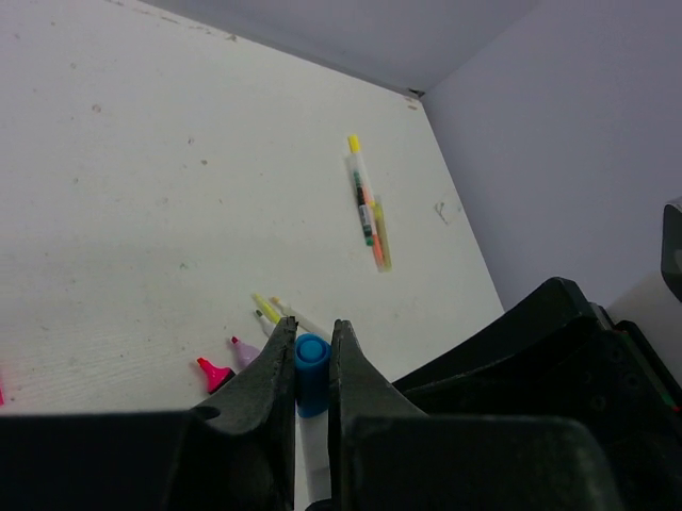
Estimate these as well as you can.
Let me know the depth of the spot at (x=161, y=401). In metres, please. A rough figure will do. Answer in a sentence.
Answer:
Measured from the camera, the spot at (x=161, y=401) is 0.33 m away.
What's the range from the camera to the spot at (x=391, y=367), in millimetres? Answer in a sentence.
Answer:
The spot at (x=391, y=367) lies at roughly 519 mm from the camera.
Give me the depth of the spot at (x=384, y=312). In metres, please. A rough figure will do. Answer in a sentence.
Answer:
From where the picture was taken, the spot at (x=384, y=312) is about 0.55 m away.
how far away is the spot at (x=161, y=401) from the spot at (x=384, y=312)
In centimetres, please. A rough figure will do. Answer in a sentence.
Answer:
Taking depth into account, the spot at (x=384, y=312) and the spot at (x=161, y=401) are 30 cm apart.
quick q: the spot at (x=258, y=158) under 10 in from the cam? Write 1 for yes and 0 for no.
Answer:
0
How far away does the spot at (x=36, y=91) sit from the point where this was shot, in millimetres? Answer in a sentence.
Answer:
Relative to the camera, the spot at (x=36, y=91) sits at a depth of 356 mm.
